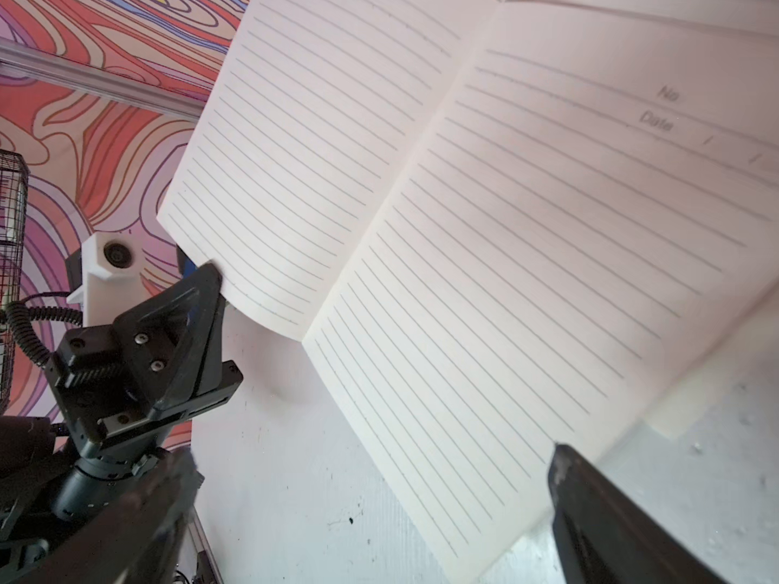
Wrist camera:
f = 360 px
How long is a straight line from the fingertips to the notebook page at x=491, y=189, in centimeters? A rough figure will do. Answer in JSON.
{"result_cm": 13}
